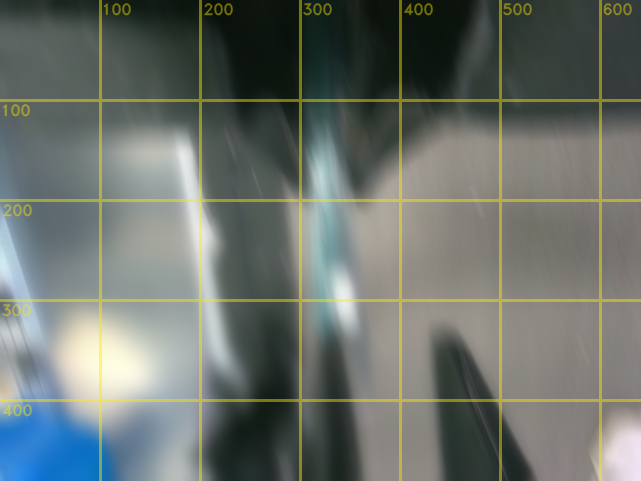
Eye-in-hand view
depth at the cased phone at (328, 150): 0.10 meters
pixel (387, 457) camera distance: 0.48 meters
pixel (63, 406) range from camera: 0.69 meters
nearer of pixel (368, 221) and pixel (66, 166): Pixel (368, 221)
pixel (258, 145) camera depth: 0.09 meters
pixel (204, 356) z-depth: 0.53 meters
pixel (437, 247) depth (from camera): 0.38 meters
